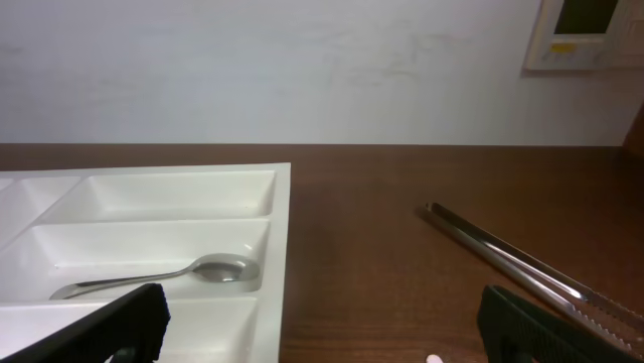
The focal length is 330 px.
In 3D, how far are the fingertips from the tray at (282, 218)?
Answer: 24.3cm
